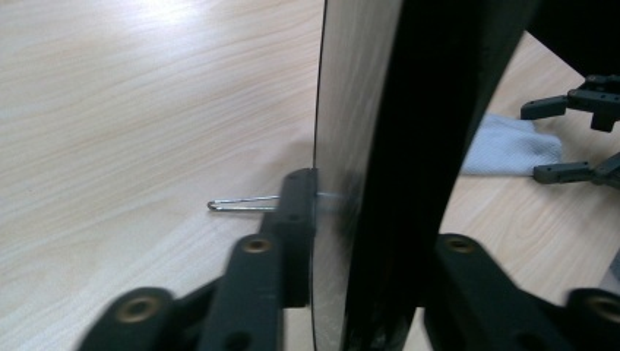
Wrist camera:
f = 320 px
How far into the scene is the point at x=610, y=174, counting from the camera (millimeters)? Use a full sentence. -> Judging by eye, the point at x=610, y=174 is 272 millimeters from the camera.
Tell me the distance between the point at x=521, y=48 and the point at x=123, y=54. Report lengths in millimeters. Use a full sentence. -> Between the point at x=521, y=48 and the point at x=123, y=54, the distance is 477 millimeters.
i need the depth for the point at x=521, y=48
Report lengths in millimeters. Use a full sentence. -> The z-distance from the camera to the point at x=521, y=48 is 426 millimeters.
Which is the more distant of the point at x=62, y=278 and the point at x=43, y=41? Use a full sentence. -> Between the point at x=62, y=278 and the point at x=43, y=41, the more distant from the lens is the point at x=43, y=41.
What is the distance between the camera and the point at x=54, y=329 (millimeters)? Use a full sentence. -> The point at x=54, y=329 lies at roughly 171 millimeters from the camera.
